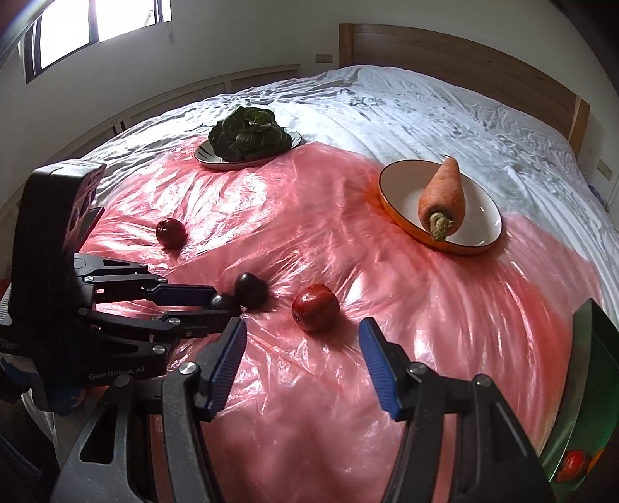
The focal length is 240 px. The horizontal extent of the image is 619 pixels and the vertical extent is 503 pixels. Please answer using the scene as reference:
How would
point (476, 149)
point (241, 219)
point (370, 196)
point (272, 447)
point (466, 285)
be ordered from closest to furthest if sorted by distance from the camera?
point (272, 447) → point (466, 285) → point (241, 219) → point (370, 196) → point (476, 149)

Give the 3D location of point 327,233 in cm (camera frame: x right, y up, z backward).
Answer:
(2.3, 2.4, -21.7)

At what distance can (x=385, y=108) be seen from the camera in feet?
1.95

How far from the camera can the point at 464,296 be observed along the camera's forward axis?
6.22 inches

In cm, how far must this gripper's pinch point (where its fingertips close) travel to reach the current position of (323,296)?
3.2

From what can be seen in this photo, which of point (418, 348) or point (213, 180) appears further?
point (213, 180)

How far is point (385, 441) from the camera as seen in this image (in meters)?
0.10

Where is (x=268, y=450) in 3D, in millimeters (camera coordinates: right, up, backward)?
(-19, -106, -100)

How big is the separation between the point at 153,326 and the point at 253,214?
0.15 meters

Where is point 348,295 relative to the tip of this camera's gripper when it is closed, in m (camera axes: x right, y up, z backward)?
(0.034, 0.009, -0.046)

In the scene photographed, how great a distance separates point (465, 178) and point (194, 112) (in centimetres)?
81.1

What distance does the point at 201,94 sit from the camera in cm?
118.8

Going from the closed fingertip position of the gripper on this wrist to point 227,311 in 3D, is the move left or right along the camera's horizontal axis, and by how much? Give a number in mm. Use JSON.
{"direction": "left", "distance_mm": 56}

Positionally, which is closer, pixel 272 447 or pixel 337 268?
pixel 272 447

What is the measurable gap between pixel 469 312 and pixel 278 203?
20.6 cm

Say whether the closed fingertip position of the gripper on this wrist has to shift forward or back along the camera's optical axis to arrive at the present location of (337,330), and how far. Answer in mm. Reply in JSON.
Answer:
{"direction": "forward", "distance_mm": 28}

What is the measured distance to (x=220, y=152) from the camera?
333 mm

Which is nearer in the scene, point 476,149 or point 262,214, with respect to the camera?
point 262,214

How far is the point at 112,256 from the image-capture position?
215 mm

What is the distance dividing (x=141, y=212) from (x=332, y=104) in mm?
607

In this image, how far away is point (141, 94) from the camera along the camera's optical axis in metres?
0.89

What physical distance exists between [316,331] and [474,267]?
16.7 centimetres

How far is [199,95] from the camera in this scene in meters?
1.19

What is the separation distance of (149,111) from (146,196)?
4.175 ft

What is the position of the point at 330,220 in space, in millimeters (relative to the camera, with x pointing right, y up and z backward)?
(27, 38, -227)

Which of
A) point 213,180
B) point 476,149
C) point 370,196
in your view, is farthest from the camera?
point 476,149

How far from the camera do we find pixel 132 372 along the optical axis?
85mm
